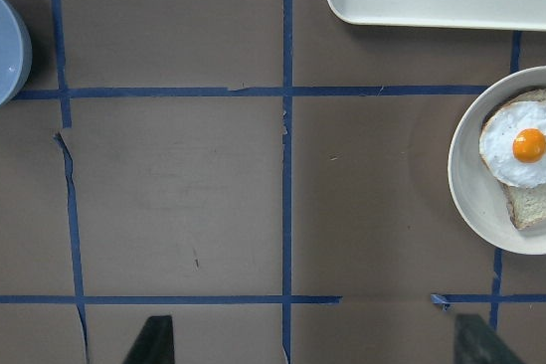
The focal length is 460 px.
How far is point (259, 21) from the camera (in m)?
0.479
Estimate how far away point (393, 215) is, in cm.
51.4
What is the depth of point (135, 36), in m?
0.482
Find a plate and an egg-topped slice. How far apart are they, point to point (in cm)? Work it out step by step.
Plate: at (475, 190), depth ≈ 50.3 cm
Egg-topped slice: at (524, 137), depth ≈ 46.9 cm
Difference in the image plane ≈ 6.6 cm
Depth difference = 50.3 - 46.9 = 3.4 cm
Distance = sqrt(difference in the image plane^2 + depth difference^2) = sqrt(6.6^2 + 3.4^2) = 7.4 cm
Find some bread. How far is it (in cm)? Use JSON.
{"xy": [531, 205], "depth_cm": 49.5}
